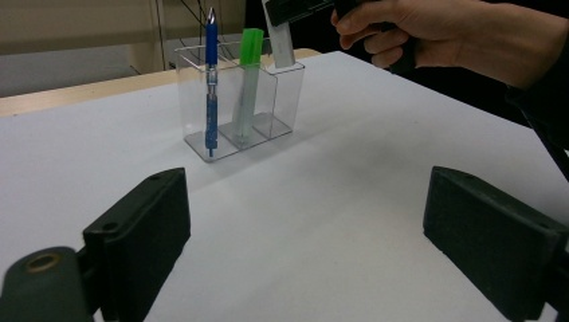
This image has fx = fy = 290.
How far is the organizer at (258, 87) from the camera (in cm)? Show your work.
Physical size ≈ 13.1 cm
Edge pixels: (180, 106), (299, 94)
Size in the image = sqrt((299 - 180)^2 + (106 - 94)^2) = 120 px
Depth = focal length * physical size / size in the image = 290 * 13.1 / 120 = 31.7 cm
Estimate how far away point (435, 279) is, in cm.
23.0
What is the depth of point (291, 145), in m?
0.353
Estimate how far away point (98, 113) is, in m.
0.354
